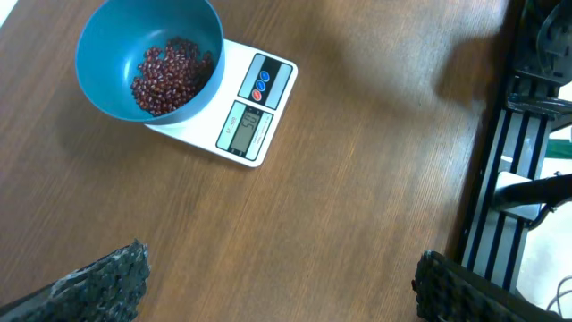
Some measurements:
Give the fingertip-relative position of the teal bowl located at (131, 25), gripper frame.
19.5cm to the left, 6.7cm up and 32.8cm forward.
What's the distance from my viewpoint to the white scale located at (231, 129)?
~37.5cm.
The white scale — left of the gripper or not?
Yes.
